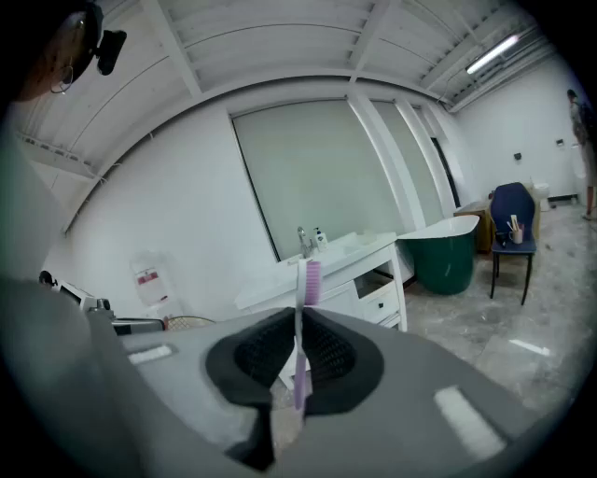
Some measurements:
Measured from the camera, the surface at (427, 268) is 93.6 centimetres away.
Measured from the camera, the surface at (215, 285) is 107.0 centimetres away.
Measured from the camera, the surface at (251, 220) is 111.1 centimetres away.
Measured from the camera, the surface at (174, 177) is 101.3 centimetres away.
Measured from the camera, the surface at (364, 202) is 142.9 centimetres away.
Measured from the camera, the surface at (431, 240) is 76.4 centimetres away.
